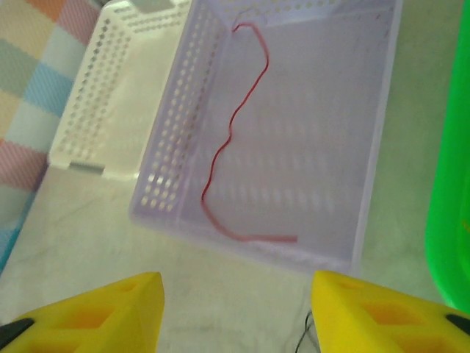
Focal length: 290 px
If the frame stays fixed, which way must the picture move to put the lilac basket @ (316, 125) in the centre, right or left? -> Left
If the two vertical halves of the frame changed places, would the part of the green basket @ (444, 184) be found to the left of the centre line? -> Yes
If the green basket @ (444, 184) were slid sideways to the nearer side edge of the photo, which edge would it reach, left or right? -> Right
